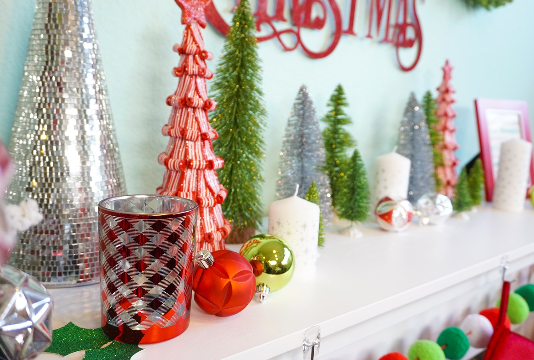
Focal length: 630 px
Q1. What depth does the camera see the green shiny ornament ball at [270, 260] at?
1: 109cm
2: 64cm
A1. 2

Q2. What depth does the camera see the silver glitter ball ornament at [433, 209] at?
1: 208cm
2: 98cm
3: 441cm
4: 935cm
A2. 2

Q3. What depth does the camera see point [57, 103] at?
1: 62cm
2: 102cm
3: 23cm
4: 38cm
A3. 1

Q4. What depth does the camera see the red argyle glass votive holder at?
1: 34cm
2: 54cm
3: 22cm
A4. 2

